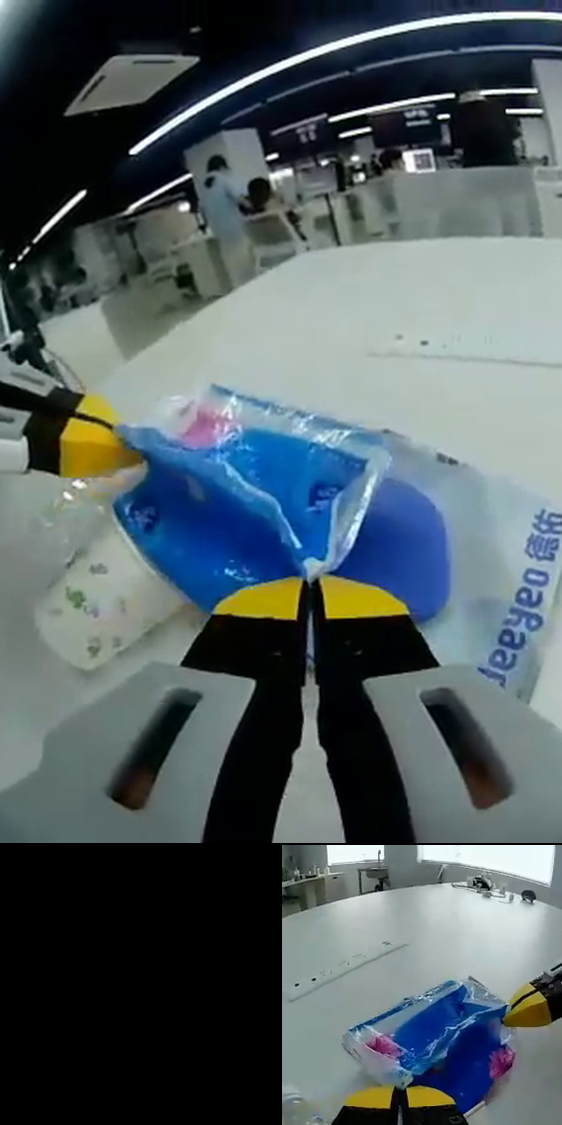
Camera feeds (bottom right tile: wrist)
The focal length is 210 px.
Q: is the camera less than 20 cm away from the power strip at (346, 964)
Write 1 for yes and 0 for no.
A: 0
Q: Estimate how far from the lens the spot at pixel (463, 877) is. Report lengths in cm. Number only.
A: 231.9
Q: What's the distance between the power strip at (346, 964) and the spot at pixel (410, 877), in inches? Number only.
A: 110.5
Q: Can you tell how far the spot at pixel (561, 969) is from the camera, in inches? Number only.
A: 7.3
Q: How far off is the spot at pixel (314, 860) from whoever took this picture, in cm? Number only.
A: 379.2
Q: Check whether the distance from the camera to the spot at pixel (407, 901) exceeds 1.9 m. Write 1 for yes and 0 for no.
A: 0
